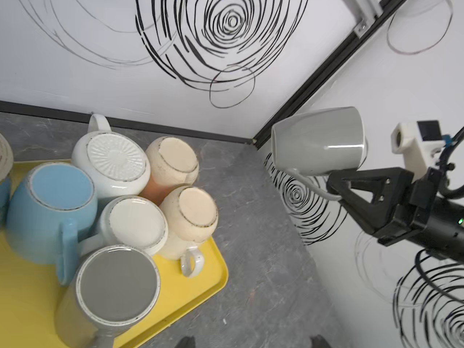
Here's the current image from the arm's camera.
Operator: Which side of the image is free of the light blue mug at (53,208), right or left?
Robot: Right
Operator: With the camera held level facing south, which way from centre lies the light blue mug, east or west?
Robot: East
